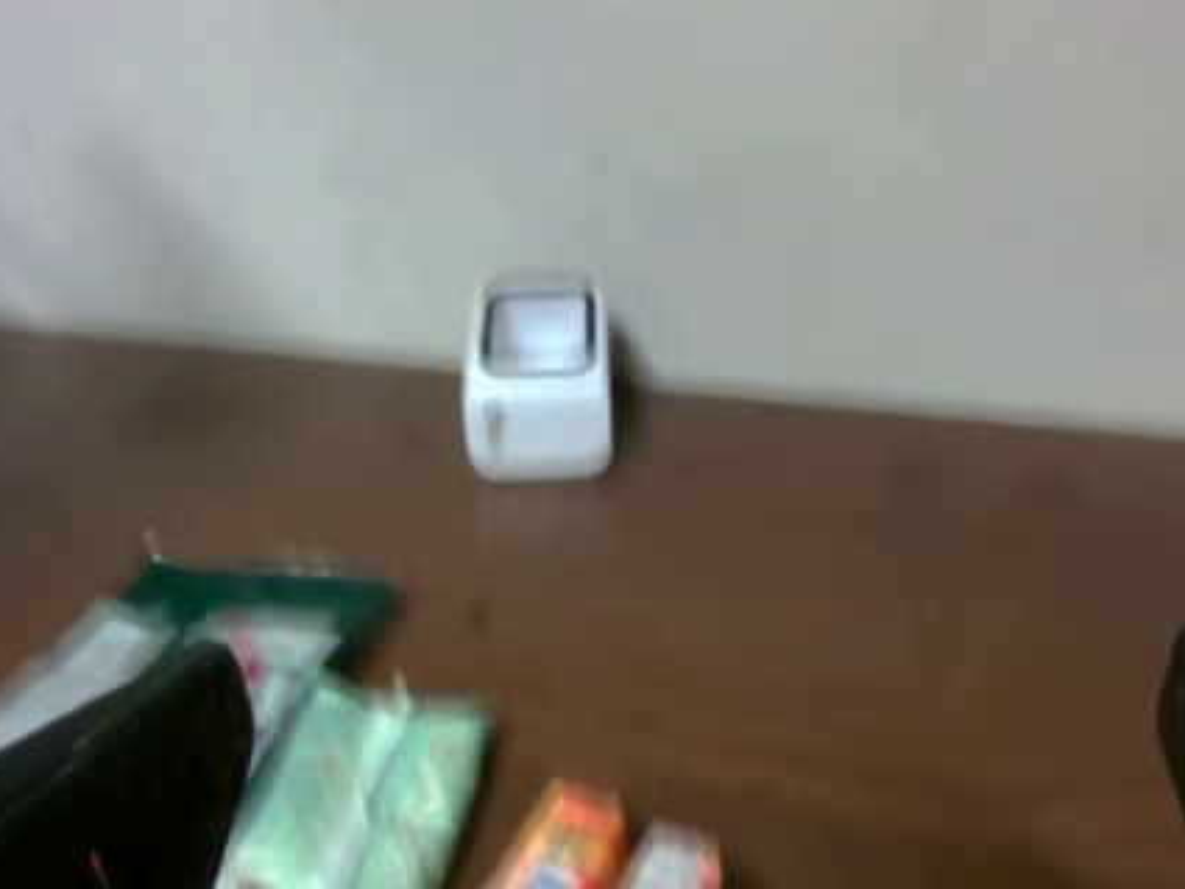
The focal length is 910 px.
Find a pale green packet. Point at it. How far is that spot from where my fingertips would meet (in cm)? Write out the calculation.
Where the fingertips would meet: pixel (686, 716), depth ≈ 9.5 cm
Pale green packet: pixel (433, 773), depth ≈ 33.8 cm
Ahead = object depth - fingertip depth = 33.8 - 9.5 = 24.3 cm
Right of the fingertips ≈ -9.5 cm
Down from the fingertips ≈ 11.1 cm
Distance = sqrt(ahead^2 + right^2 + down^2) = sqrt(24.3^2 + (-9.5)^2 + 11.1^2) = 28.4 cm
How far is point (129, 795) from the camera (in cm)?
7.6
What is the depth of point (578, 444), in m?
0.55
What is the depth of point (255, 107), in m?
0.66
